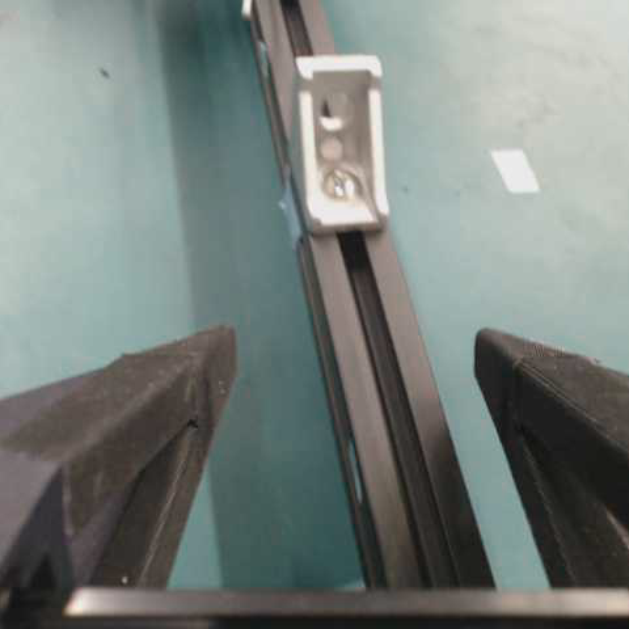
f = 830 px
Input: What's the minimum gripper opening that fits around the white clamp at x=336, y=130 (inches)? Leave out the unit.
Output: 0.8
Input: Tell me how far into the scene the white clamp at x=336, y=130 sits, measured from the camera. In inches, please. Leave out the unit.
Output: 7.8
